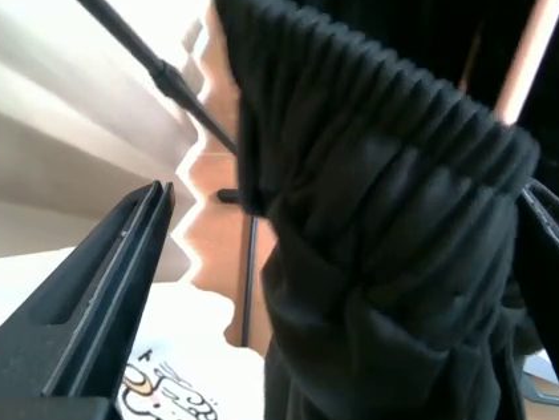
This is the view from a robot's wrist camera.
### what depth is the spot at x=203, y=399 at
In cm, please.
About 62 centimetres.

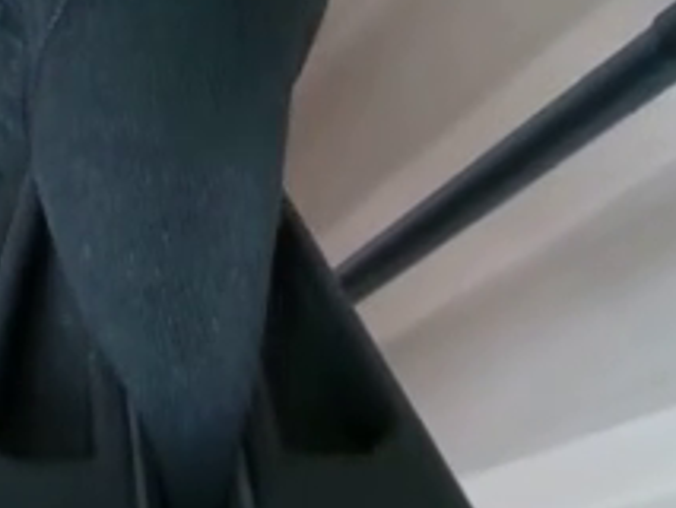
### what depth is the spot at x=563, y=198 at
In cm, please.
About 74 centimetres.

